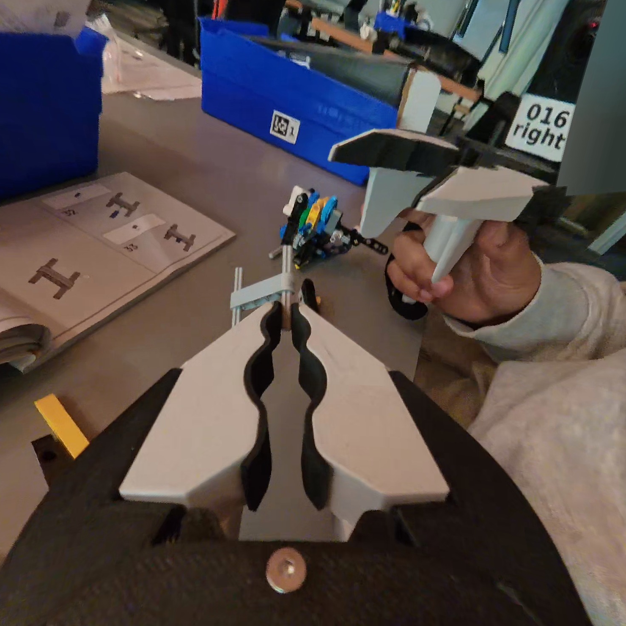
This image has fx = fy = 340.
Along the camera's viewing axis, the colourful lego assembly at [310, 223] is 29.9 cm out.
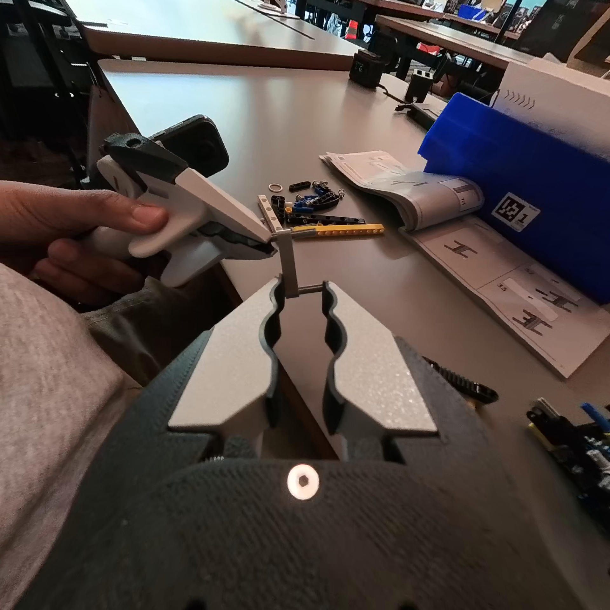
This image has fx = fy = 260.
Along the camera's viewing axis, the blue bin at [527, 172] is 27.5 cm out.
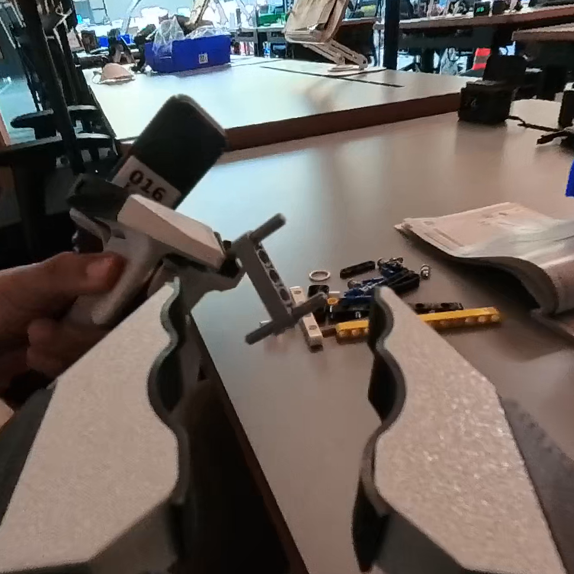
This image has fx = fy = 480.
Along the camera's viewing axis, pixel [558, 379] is 25.2 cm out.
